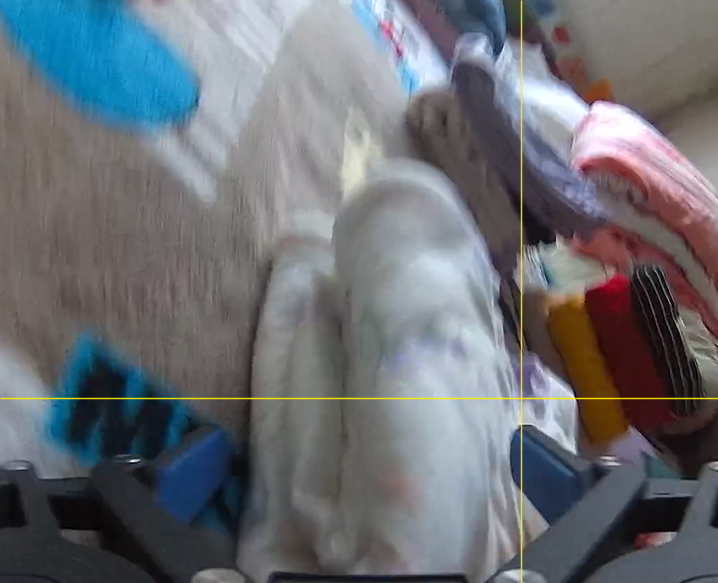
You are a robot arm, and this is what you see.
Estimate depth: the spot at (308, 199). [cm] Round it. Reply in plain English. Its depth is about 27 cm.
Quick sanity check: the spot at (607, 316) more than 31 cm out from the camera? yes
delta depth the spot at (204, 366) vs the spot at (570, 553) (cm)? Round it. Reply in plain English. Estimated 10 cm.
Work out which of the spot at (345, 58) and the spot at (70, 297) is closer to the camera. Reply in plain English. I'd say the spot at (70, 297).
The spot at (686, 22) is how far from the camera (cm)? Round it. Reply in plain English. Maybe 146 cm.
